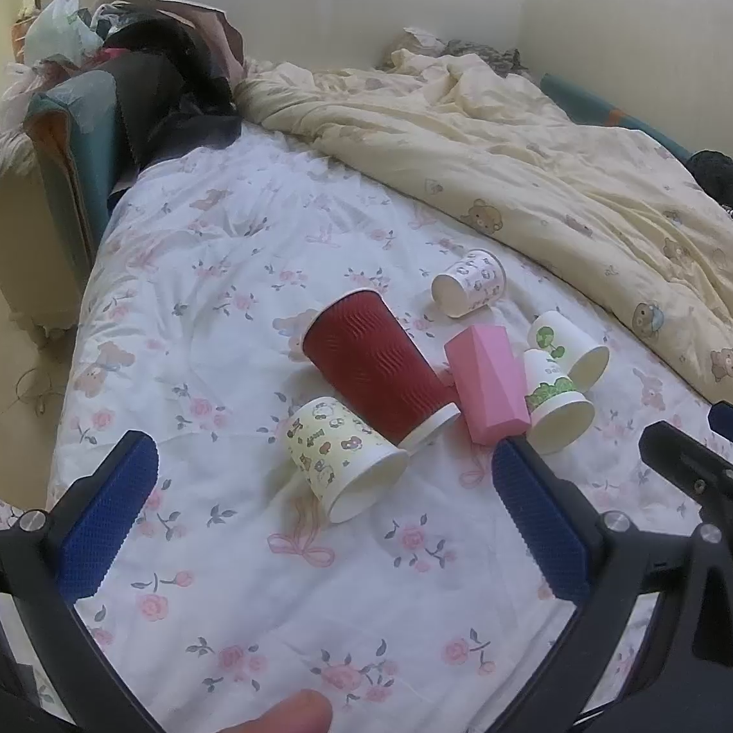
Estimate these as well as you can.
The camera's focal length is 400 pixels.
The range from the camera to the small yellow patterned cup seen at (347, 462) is 235 millimeters.
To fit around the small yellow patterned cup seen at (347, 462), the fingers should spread 55 millimeters.
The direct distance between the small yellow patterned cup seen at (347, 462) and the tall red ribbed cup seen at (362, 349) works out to 102 millimeters.
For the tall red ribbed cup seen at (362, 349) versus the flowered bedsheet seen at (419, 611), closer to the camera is the flowered bedsheet.
